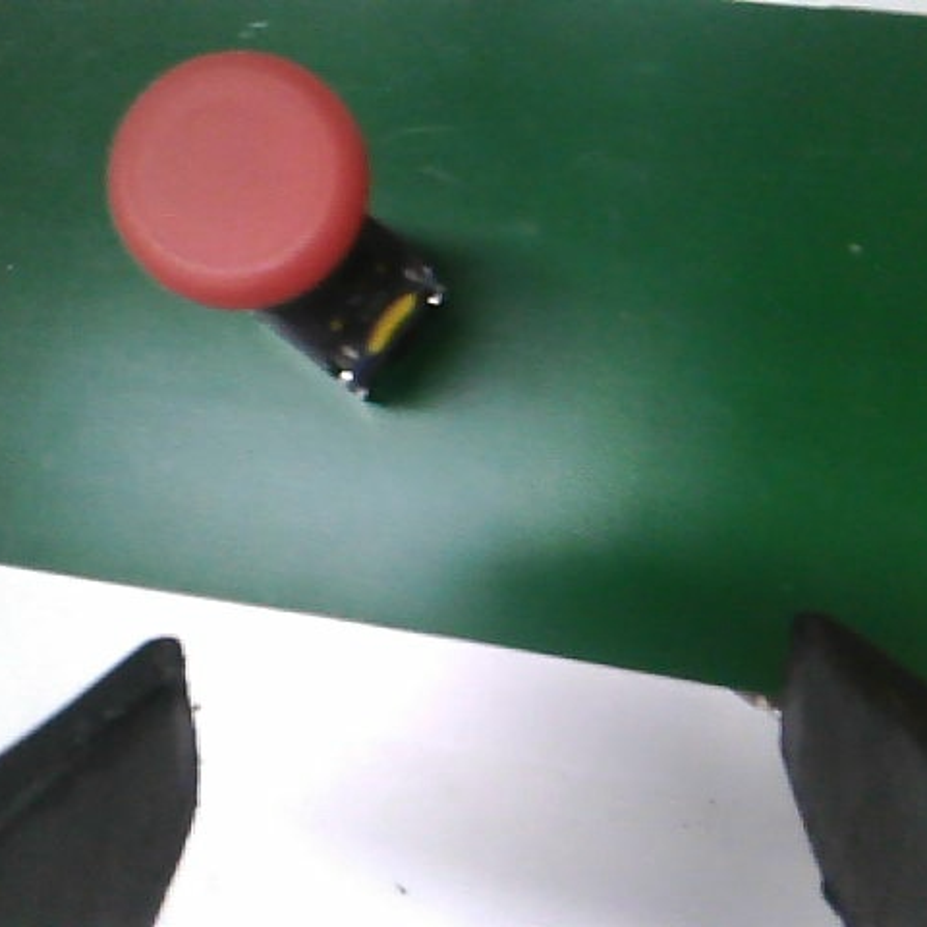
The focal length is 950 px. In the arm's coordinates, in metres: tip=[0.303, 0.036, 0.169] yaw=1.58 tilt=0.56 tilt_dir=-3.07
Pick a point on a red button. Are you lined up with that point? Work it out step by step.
Red button: at (238, 168)
Going straight down, the gripper lands at: (522, 665)
Gap right in the picture ≈ -0.034 m
Gap up in the picture ≈ 0.070 m
Picture right, in the arm's axes = (cos(yaw), sin(yaw)) = (cos(1.58), sin(1.58)) = (-0.009, 1.000)
Picture up, in the arm's axes = (-sin(yaw), cos(yaw)) = (-1.000, -0.009)
Move = gap right × picture right + gap up × picture up = -0.034 × (-0.009, 1.000) + 0.070 × (-1.000, -0.009) = (-0.070, -0.035) m
Target = tip + move = (0.303, 0.036) + (-0.070, -0.035) = (0.233, 0.001) m
Length of the move = √((-0.070)² + (-0.035)²) = 0.078 m
Lined up (within 0.02 m)? 0.078 ≥ 0.02, so no
